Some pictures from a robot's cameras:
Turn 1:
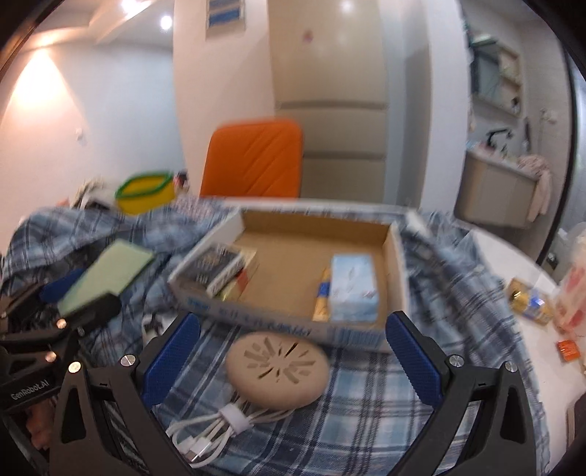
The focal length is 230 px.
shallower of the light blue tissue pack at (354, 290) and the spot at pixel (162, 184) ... The light blue tissue pack at (354, 290).
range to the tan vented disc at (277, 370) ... 14.8 centimeters.
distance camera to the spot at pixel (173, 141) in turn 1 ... 271.6 centimeters.
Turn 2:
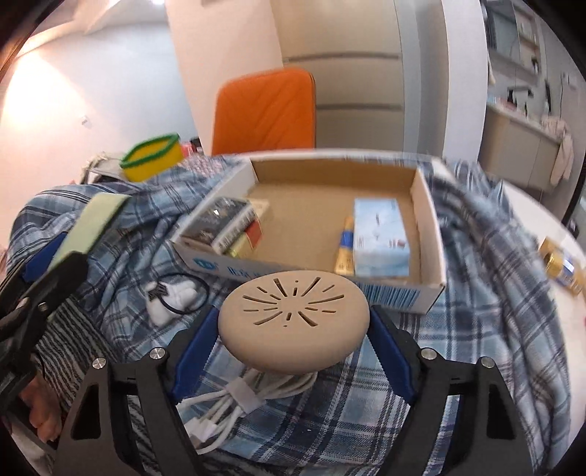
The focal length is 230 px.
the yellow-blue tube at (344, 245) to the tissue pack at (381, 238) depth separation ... 3.8 centimeters.
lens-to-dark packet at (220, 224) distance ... 19.8 centimeters.
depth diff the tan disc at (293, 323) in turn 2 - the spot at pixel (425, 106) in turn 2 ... -91.3 centimeters.
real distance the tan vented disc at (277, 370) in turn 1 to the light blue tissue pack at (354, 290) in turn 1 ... 9.3 centimeters.
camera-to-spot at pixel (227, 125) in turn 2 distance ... 54.6 centimeters.
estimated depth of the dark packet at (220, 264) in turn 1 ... 22.8 centimeters.
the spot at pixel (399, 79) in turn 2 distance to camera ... 67.0 centimeters.
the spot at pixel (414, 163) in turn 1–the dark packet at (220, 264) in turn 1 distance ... 131.8 centimeters.
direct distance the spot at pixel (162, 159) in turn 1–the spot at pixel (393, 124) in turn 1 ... 293.7 centimeters.
